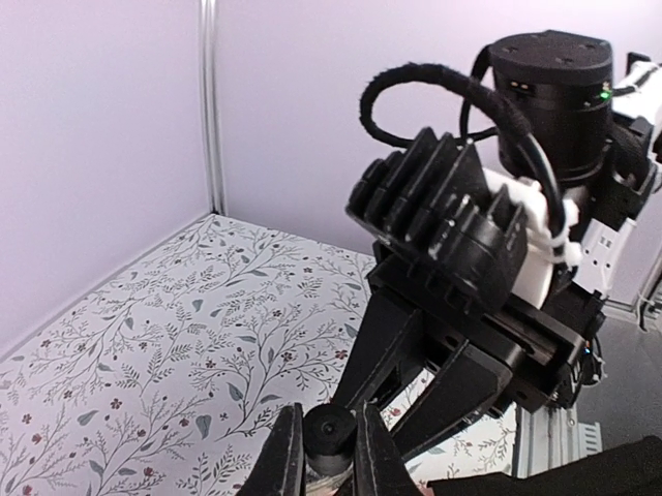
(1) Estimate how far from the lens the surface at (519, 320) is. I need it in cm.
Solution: 11.7 centimeters
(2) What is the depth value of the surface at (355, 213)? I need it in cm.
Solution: 7.4 centimeters
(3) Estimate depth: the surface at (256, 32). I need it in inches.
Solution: 24.7 inches
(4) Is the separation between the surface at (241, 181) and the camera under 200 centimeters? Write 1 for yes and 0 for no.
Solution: 1
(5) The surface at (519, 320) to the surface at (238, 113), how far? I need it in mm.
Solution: 745 millimeters
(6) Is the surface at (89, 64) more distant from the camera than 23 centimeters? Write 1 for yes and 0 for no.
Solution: 1
